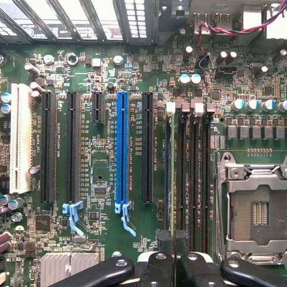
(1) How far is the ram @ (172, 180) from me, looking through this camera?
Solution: Roughly 194 millimetres from the viewpoint.
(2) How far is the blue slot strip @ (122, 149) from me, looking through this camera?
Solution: Roughly 195 millimetres from the viewpoint.
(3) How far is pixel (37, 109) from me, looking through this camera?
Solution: Roughly 206 millimetres from the viewpoint.
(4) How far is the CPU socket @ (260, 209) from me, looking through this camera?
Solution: Roughly 193 millimetres from the viewpoint.
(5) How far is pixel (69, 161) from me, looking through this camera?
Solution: Roughly 198 millimetres from the viewpoint.
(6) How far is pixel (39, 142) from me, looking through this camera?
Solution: Roughly 206 millimetres from the viewpoint.
